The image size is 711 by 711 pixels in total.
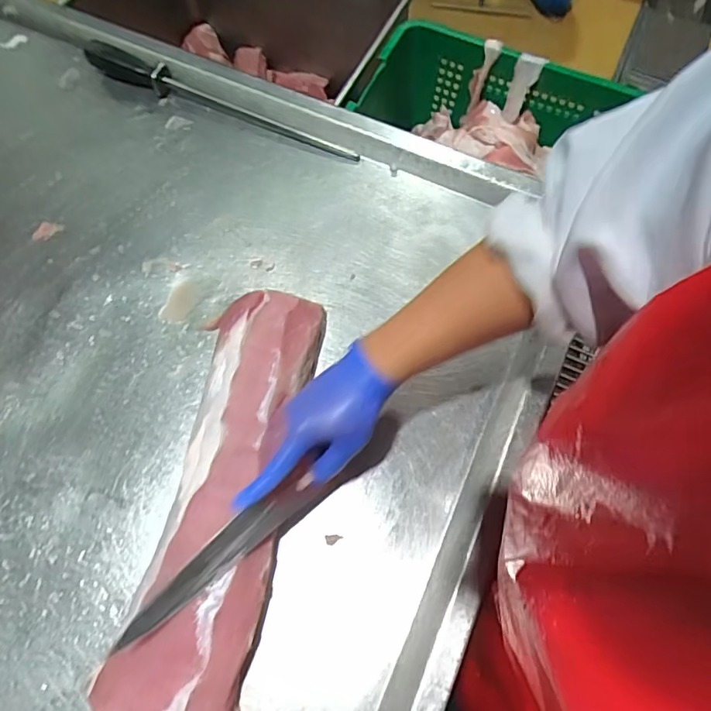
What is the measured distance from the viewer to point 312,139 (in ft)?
2.23

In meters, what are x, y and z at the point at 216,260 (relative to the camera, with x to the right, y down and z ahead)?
(-0.174, -0.119, 0.627)

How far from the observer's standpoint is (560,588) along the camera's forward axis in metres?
0.28

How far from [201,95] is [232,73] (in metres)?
0.05

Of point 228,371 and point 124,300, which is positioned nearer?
point 228,371

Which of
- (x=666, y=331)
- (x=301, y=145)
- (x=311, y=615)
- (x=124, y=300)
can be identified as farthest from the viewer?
(x=301, y=145)

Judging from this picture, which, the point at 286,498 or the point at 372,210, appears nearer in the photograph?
the point at 286,498

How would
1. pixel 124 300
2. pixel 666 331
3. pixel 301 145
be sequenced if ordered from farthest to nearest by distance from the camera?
pixel 301 145, pixel 124 300, pixel 666 331

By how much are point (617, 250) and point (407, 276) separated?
321 millimetres

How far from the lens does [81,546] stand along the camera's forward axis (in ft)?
1.65

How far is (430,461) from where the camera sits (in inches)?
21.07

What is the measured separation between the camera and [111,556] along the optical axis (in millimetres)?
501

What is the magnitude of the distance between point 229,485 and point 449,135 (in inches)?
30.68

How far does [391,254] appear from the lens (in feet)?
2.08

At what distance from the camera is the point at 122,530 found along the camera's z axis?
510mm

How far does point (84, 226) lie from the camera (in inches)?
24.98

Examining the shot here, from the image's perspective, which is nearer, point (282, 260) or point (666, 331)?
point (666, 331)

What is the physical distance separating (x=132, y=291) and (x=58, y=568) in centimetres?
31.1

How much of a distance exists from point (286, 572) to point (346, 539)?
68 mm

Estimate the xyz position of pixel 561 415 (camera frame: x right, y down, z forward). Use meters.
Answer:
(0.136, 0.040, 0.330)

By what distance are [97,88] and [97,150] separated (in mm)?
113

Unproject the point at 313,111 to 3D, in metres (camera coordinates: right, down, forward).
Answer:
(-0.058, -0.336, 0.688)

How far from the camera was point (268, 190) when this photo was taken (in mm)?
660
